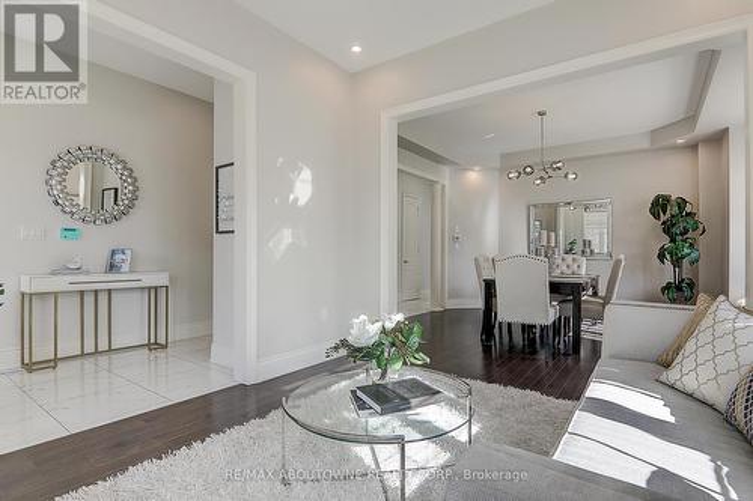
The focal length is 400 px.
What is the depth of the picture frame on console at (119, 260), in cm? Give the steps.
Edges: (119, 247), (119, 273)
Physical size: about 26.6 cm
Size in pixels = 273 - 247 = 26 px
Distance from the camera = focal length * physical size / size in pixels = 400 * 26.6 / 26 = 409.2 cm
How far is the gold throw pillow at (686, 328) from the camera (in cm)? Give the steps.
Edges: (708, 294), (663, 366)
Physical size: about 44.1 cm
Size in pixels = sqrt((708 - 663)^2 + (366 - 294)^2) = 85 px
Distance from the camera = focal length * physical size / size in pixels = 400 * 44.1 / 85 = 207.5 cm
